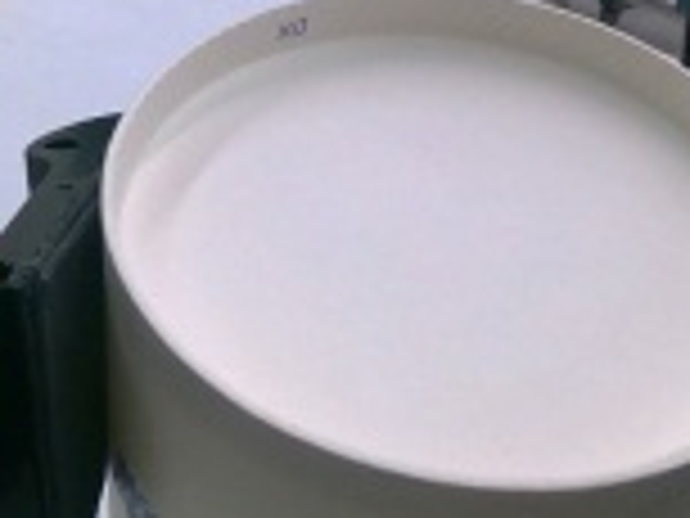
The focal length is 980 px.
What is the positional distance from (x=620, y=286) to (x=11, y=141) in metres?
0.378

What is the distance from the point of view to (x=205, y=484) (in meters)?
0.074

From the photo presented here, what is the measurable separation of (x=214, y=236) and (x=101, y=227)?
0.011 m

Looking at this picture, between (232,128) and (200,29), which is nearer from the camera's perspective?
(232,128)

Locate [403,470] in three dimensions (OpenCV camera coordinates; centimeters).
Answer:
(0.4, 1.4, 6.5)

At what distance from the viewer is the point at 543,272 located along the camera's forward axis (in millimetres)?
83

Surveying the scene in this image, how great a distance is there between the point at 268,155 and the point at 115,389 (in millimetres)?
25

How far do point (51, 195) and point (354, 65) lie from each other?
0.033m

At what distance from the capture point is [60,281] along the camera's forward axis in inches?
3.05

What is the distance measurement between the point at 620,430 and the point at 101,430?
45mm

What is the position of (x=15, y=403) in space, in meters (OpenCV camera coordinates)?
(-0.026, 0.011, 0.077)

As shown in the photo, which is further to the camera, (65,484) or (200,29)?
(200,29)

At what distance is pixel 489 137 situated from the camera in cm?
9.5

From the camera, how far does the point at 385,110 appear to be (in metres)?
0.096

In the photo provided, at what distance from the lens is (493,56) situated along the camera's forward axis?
105 millimetres

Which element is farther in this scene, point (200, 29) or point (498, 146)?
point (200, 29)

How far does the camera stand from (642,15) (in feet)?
7.746

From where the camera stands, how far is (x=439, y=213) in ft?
0.286

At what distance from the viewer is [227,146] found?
0.090 meters

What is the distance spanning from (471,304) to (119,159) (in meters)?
0.032

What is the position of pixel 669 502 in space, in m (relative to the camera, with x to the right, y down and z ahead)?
(0.022, 0.017, 0.069)
